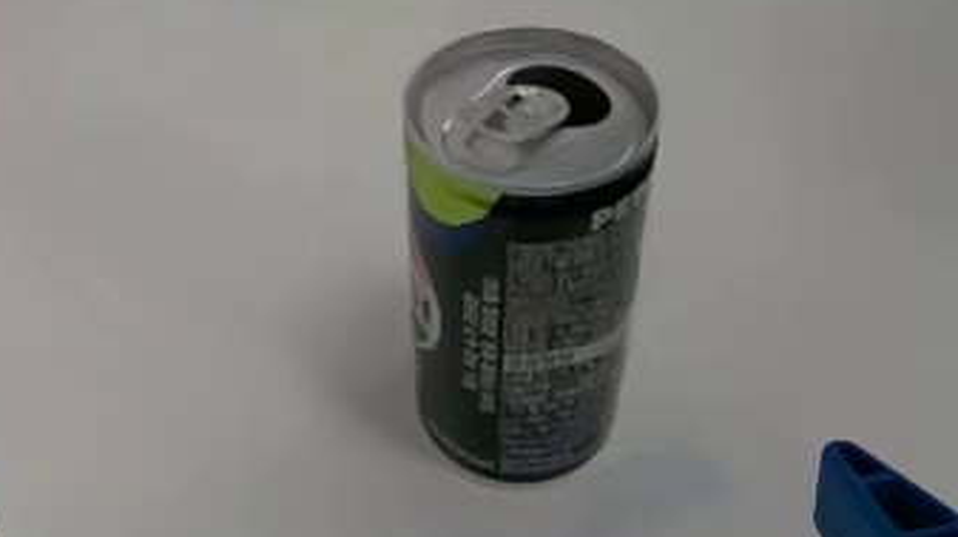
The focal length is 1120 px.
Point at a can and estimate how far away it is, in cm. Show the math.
Position in the image: (533, 251)
Opposite edges: (410, 257), (641, 257)
Size in the image = 641 - 410 = 231 px
Actual size ≈ 5.0 cm
Distance from the camera = focal length · actual size / size in the image = 1120 · 5.0 / 231 = 24.2 cm
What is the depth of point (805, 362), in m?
0.300
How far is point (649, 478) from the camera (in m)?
0.277
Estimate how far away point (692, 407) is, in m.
0.291
